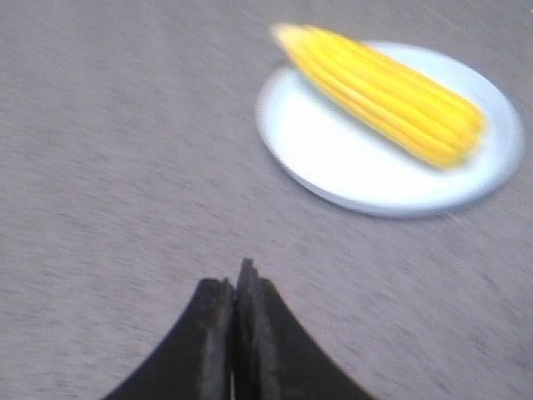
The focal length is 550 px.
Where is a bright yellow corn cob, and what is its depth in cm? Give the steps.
Location: (391, 98)
Edges: (356, 116), (390, 58)
Apparent span = √((390 - 356)² + (116 - 58)²) = 67 px
Real span ≈ 4.9 cm
Distance from the camera = focal length × real span / apparent span = 550 × 4.9 / 67 = 40.2 cm
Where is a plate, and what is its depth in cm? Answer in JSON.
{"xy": [333, 154], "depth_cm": 41.8}
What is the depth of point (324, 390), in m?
0.08
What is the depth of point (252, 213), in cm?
38.7
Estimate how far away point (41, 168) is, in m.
0.43
